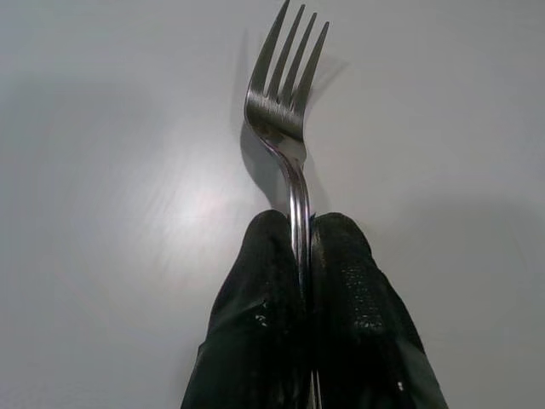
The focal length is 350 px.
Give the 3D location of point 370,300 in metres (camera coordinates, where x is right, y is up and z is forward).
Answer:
(0.018, -0.018, 0.062)

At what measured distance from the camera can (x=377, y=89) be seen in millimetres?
131

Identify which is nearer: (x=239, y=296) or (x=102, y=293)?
(x=239, y=296)

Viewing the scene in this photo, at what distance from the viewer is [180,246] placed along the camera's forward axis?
10.4 cm

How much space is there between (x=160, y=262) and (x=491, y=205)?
0.365 ft

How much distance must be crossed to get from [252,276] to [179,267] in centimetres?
4.3

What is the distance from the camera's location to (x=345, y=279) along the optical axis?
0.067 m

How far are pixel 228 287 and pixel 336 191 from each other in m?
0.057

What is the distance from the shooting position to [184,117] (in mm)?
121

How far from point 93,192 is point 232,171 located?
0.044 meters

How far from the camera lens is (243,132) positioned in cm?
12.2

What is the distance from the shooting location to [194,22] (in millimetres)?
136

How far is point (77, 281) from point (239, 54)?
9.6 cm

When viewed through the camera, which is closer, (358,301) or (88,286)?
(358,301)

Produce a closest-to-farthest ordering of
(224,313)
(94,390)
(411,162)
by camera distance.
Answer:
(224,313) → (94,390) → (411,162)

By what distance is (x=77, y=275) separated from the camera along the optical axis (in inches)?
3.85

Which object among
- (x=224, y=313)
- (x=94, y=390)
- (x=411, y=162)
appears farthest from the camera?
(x=411, y=162)

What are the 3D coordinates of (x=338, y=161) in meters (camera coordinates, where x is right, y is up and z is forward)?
(0.022, 0.013, 0.117)

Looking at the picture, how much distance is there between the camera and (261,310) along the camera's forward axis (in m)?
0.061

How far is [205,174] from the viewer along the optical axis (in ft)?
0.376

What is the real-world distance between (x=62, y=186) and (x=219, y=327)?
7.8 cm

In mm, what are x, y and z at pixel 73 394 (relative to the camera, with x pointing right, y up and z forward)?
(-50, -48, 86)

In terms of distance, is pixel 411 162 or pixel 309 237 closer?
pixel 309 237
